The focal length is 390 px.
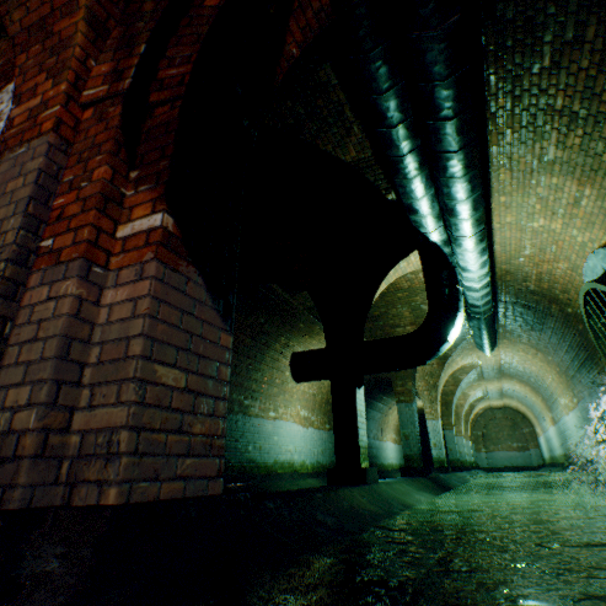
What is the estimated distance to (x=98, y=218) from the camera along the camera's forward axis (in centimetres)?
198

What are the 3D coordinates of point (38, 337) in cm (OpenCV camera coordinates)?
(-115, 14, 179)

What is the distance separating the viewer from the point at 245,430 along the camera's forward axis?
1222cm

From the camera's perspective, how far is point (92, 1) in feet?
8.20

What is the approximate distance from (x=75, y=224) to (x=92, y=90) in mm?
1022

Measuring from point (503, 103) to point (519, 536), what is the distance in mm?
4995

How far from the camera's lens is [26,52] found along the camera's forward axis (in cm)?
267

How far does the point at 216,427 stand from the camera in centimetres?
209

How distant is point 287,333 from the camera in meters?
12.8

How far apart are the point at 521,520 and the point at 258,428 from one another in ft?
28.9

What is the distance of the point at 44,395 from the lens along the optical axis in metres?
1.63

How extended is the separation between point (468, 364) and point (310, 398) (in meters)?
7.50

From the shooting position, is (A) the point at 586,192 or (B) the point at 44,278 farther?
(A) the point at 586,192

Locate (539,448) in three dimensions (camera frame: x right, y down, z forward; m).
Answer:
(17.87, 10.87, 29.59)

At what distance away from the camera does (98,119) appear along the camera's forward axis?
231 centimetres

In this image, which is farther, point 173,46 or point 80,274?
point 173,46

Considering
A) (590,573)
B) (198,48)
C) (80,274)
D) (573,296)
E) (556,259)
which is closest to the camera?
(80,274)

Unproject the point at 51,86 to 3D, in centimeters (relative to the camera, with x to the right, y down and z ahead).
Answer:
(-156, -135, 244)

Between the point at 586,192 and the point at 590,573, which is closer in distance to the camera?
the point at 590,573

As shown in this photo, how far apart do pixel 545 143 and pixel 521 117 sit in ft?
1.87

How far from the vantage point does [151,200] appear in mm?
2068

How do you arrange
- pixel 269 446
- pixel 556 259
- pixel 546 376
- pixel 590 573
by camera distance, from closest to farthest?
pixel 590 573 < pixel 556 259 < pixel 269 446 < pixel 546 376

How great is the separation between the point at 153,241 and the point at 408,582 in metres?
2.21
